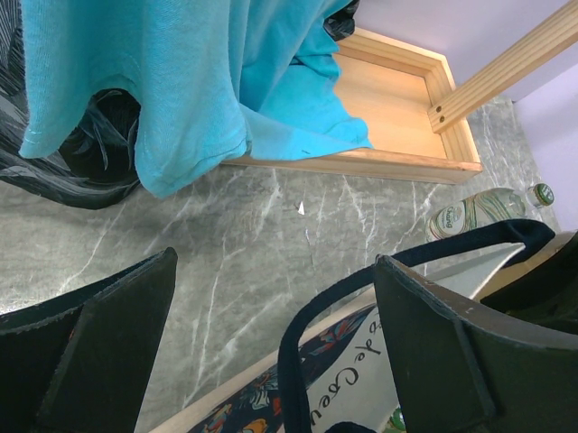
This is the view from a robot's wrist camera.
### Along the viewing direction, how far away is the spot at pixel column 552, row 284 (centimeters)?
22.6

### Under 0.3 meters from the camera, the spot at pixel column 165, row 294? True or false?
True

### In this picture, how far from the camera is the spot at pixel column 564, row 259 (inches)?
8.7

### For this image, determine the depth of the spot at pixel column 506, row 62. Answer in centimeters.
50.7

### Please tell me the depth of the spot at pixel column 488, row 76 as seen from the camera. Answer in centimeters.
53.1

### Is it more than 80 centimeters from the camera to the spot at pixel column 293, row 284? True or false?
False

